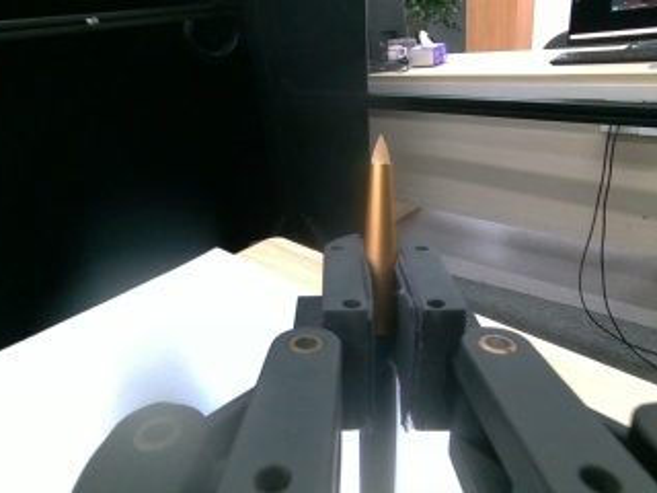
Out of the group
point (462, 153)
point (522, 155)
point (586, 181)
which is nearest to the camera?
point (586, 181)

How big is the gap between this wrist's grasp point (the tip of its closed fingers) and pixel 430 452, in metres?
0.257

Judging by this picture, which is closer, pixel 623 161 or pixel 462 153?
pixel 623 161

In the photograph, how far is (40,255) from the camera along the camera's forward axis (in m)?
1.139

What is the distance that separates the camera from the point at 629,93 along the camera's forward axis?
3.362 ft

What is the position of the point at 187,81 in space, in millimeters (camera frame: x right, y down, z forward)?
(-416, -490, 1324)

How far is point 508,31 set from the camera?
356.4 cm

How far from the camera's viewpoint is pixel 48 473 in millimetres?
346

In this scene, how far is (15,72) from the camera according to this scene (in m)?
1.028

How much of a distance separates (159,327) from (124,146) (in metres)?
0.895

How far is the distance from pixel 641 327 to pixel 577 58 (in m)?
0.840

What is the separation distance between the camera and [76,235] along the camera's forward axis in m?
1.188

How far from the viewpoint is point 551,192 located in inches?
52.99

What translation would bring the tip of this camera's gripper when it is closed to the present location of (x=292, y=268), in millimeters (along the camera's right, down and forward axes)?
(-61, 24, 507)

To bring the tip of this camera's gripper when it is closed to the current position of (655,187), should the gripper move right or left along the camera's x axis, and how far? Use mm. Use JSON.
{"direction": "right", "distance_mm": 863}

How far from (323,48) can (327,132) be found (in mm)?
241

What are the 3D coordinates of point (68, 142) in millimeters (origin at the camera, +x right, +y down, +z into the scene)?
(-653, -262, 1129)

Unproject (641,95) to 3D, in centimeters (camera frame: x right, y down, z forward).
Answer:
(72.2, -34.8, 100.2)

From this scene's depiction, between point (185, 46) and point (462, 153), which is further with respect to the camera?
point (462, 153)

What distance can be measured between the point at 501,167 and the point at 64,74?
126.5 cm

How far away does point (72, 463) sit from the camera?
13.80 inches

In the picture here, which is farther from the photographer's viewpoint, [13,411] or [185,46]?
[185,46]

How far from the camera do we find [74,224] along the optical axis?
1.180 metres

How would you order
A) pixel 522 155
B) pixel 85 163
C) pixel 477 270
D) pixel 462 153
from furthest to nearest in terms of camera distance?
pixel 477 270
pixel 462 153
pixel 522 155
pixel 85 163

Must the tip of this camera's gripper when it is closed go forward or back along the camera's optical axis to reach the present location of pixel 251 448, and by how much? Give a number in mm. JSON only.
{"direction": "back", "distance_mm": 63}

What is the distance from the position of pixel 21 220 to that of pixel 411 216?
5.312 feet

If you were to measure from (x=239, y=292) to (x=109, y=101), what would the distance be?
90.2cm
